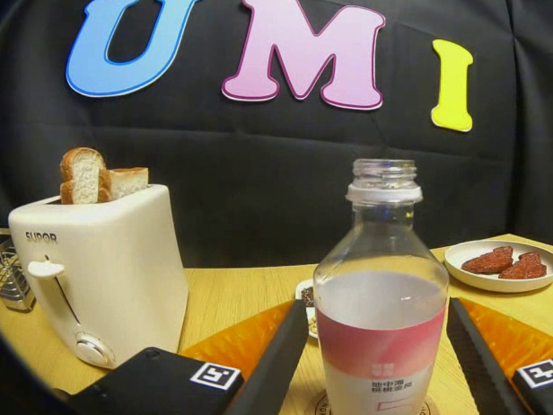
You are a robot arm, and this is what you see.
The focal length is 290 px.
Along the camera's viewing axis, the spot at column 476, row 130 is 66.8 cm out.
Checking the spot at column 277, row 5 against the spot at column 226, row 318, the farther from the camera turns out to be the spot at column 277, row 5.
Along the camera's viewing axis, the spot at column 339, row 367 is 12.0 cm out.
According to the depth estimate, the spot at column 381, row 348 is 10.5 cm from the camera.
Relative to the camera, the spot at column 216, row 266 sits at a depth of 55.5 cm.
